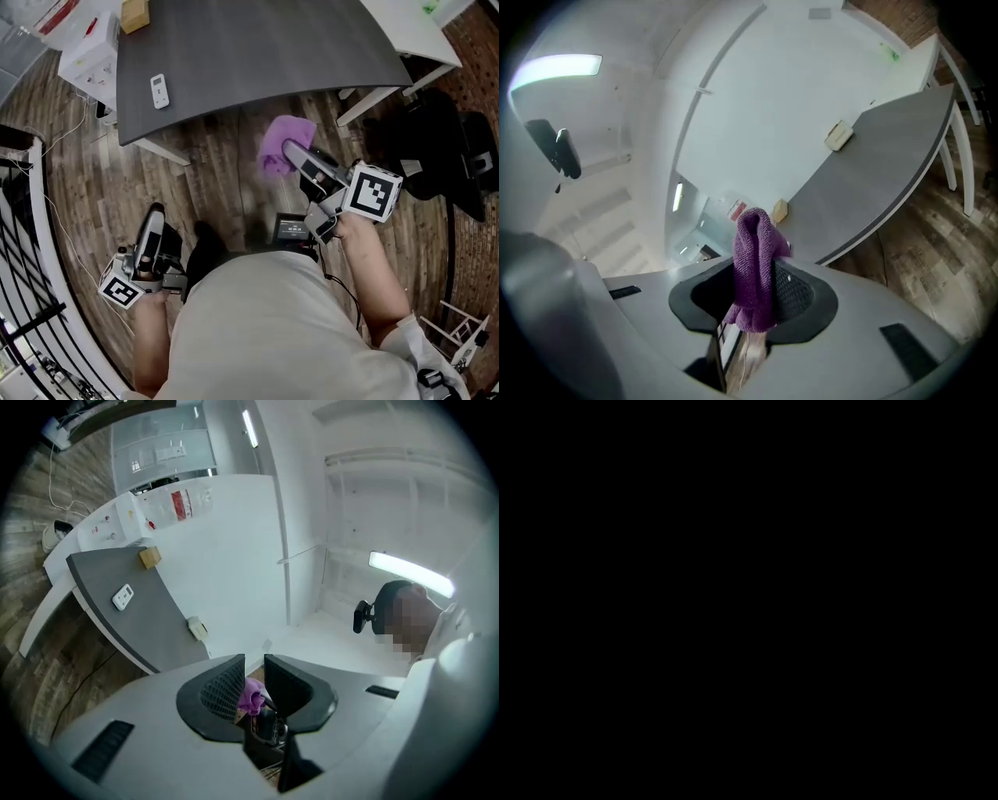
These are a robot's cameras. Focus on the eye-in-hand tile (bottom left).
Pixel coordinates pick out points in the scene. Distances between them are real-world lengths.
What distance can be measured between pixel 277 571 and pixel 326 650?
1.626 meters

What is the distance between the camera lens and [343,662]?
60.24 inches

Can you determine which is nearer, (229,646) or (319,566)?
(229,646)

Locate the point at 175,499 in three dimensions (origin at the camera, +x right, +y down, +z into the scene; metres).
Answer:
(-0.432, -0.568, 0.483)

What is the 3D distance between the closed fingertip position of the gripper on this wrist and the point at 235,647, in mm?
1666

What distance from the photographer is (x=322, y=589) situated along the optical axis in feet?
7.203

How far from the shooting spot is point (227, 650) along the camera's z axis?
1.571 meters

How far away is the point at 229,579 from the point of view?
116.5cm

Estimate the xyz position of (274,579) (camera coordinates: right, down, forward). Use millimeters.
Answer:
(300, -243, 1484)

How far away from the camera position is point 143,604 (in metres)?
0.419

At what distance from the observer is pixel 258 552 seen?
1.202 metres

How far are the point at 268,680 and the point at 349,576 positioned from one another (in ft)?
7.941

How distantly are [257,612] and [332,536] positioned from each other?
185.2 centimetres

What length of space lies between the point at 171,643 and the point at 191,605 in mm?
575

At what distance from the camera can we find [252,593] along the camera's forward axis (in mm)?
1388

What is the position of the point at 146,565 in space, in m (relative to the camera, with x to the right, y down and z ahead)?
(-0.648, -0.203, 0.568)

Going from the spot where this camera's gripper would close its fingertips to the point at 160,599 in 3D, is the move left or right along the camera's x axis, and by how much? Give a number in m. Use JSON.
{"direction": "left", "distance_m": 0.596}

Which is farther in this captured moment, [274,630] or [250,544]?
[274,630]

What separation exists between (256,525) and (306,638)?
2.017 meters

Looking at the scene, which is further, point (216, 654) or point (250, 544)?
point (216, 654)

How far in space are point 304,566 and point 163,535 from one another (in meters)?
1.740

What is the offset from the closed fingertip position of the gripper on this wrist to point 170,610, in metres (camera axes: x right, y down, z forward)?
(-0.600, 0.037, 0.647)

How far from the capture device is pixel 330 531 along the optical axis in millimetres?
1662

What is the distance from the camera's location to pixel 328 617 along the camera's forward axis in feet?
7.437

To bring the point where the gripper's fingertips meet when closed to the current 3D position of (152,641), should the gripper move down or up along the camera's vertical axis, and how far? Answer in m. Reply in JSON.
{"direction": "down", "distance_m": 0.120}

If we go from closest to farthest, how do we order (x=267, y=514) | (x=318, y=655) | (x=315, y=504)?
1. (x=267, y=514)
2. (x=315, y=504)
3. (x=318, y=655)

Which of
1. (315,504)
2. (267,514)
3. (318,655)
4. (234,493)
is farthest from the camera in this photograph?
(318,655)
